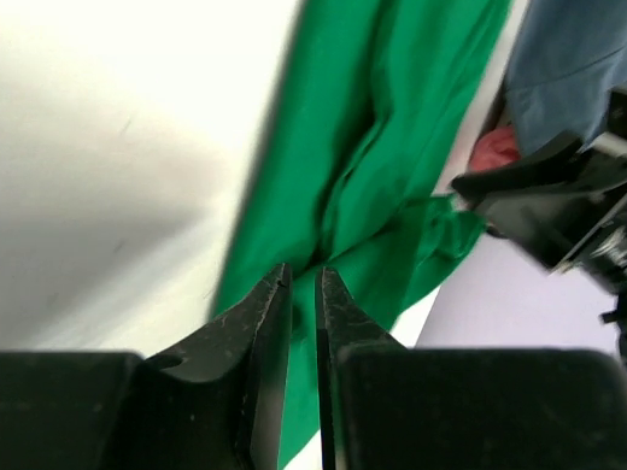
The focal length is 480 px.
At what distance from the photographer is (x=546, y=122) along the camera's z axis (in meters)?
0.481

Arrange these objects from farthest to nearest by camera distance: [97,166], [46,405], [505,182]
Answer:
[505,182], [97,166], [46,405]

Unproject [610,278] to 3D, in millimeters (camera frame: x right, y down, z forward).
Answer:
(251, 37, 394)

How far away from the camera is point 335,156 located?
0.667 feet

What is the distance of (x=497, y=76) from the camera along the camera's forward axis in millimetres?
460

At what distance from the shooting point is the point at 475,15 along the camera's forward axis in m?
0.277

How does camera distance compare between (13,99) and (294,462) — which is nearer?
(13,99)

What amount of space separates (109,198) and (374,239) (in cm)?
17.3

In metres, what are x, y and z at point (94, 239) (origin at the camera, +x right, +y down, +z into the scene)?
(-0.055, 0.001, 0.119)

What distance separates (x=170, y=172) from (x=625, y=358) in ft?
1.425

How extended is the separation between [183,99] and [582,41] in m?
0.469

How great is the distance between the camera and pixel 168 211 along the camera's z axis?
0.450 feet

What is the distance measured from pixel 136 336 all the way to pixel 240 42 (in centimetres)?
9.5

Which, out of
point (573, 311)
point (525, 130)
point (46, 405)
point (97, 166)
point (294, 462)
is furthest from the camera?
point (573, 311)

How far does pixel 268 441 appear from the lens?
4.00 inches

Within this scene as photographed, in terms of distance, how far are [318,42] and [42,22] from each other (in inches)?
3.50

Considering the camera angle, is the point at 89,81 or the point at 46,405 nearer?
the point at 46,405

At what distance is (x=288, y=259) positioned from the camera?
20.6 cm

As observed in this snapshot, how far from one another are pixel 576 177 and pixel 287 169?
294mm

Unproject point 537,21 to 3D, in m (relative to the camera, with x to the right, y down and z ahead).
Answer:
(0.221, -0.211, 0.454)

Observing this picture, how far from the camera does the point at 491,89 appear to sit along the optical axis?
0.460 meters

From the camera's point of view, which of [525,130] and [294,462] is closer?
[294,462]

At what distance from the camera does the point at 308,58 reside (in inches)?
5.99
